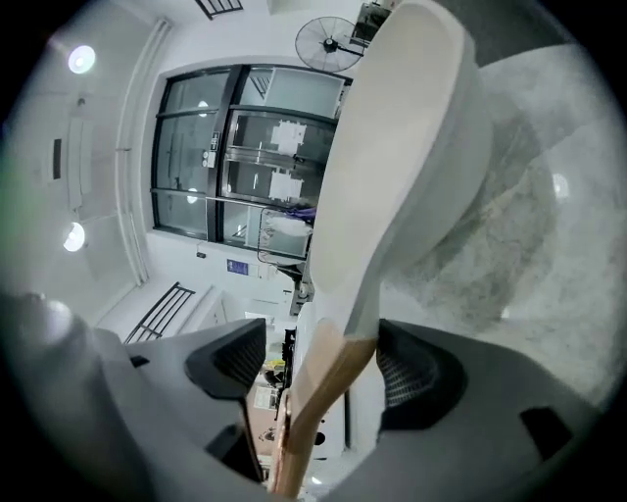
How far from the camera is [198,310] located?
2.33 meters

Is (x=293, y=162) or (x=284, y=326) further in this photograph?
(x=284, y=326)

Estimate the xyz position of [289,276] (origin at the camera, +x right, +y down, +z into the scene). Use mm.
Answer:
(-572, 513, 2861)

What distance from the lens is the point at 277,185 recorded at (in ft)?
7.89

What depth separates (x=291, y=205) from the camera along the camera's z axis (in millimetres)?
2572

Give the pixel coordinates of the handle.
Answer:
(319, 402)

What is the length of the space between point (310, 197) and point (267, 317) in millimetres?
2548

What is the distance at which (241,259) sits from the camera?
2670mm

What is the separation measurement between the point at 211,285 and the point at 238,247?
1.19 meters

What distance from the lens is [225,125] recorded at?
183.5 centimetres

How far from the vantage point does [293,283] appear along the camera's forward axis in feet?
9.60

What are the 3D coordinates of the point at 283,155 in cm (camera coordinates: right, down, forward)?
(-58.1, -159.7, 217.8)

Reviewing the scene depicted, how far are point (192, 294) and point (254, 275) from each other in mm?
1684

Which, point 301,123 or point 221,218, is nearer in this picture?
point 301,123

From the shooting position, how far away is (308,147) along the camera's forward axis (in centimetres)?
214.5

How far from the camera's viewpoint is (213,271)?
2747mm

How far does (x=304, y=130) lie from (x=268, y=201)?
1353 millimetres
